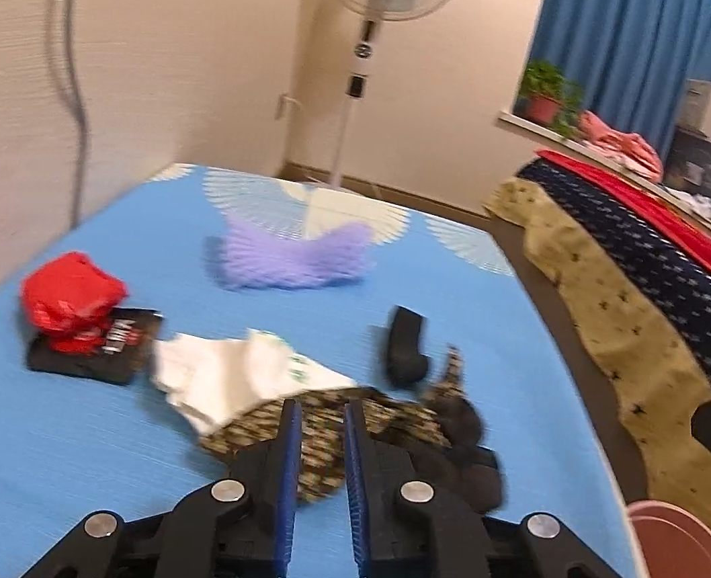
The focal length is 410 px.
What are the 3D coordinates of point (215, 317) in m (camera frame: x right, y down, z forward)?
(-0.101, 0.020, 0.288)

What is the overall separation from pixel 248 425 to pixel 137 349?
0.10m

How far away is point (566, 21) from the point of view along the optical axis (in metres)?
1.67

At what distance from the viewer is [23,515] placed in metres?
0.12

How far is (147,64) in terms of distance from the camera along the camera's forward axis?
1.197 feet

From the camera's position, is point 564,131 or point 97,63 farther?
point 564,131

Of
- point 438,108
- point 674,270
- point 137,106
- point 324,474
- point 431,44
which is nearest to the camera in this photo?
point 324,474

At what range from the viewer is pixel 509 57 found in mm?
1291

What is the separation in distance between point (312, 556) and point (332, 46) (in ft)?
4.95

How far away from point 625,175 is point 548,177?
890mm

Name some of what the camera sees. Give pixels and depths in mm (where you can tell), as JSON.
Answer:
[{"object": "black packet", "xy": [102, 351], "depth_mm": 220}, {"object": "brown patterned wrapper", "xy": [317, 435], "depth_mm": 191}, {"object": "red crumpled wrapper", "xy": [72, 294], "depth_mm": 219}, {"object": "cable", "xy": [69, 37]}]

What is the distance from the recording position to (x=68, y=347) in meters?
0.21

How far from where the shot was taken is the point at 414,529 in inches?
2.74

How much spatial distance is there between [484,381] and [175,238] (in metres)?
0.30

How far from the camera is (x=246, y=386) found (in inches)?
8.57

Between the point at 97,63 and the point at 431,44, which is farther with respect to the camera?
the point at 431,44

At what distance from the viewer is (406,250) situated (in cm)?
46.1

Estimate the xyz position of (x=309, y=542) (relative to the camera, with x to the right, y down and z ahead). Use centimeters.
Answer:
(-2.0, 11.7, 16.5)
